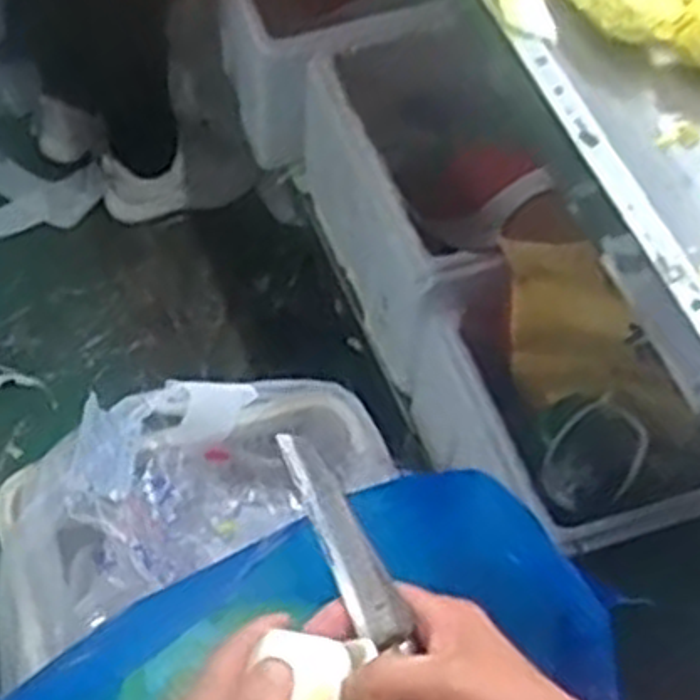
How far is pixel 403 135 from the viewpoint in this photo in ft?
4.331

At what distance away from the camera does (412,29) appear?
131.3 centimetres

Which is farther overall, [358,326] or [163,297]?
[163,297]

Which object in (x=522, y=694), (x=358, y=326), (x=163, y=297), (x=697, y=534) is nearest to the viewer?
(x=522, y=694)

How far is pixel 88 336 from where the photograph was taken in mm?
1644

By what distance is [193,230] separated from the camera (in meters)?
1.749

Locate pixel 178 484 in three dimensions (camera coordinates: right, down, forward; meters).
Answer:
(-0.189, 0.147, 1.190)

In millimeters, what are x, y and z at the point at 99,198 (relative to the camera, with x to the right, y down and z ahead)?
(-394, -235, 1732)

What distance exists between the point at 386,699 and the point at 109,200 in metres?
1.381

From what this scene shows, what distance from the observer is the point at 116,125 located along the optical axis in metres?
1.575

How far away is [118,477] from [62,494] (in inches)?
2.53

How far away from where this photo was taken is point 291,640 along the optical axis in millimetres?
490

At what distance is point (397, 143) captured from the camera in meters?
1.318

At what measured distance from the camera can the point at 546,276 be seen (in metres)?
1.032

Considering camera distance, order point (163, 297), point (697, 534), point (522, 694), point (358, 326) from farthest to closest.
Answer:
point (163, 297) → point (358, 326) → point (697, 534) → point (522, 694)

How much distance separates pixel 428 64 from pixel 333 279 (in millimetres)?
282

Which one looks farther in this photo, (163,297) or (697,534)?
(163,297)

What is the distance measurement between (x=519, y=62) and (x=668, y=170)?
121 millimetres

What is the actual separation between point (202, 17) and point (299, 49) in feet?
1.233

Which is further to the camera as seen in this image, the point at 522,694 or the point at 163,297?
the point at 163,297

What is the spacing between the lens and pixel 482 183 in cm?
128.0

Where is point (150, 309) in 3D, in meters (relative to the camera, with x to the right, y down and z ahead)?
(-0.308, -0.062, 1.684)

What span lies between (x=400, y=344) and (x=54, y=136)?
80.6 cm
